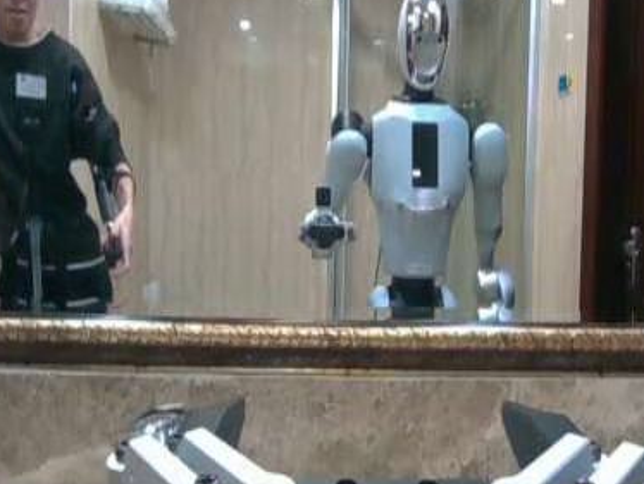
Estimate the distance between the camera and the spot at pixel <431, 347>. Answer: 75 centimeters
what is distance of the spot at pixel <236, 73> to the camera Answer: 306 centimeters
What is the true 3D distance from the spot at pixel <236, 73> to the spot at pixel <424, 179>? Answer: 176 centimeters
